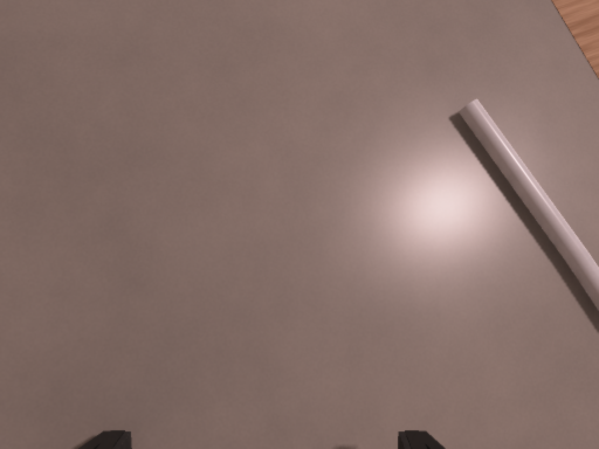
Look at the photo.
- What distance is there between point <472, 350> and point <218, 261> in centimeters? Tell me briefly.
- That's roughly 7.9 centimetres.
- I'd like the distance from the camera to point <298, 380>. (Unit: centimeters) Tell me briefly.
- It's roughly 11.7 centimetres from the lens.
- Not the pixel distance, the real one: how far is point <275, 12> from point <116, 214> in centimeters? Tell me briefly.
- Around 8.4 centimetres.
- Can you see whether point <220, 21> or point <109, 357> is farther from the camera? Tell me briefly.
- Point <220, 21> is deeper.
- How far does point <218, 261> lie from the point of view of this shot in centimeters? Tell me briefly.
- Its depth is about 12.1 centimetres.
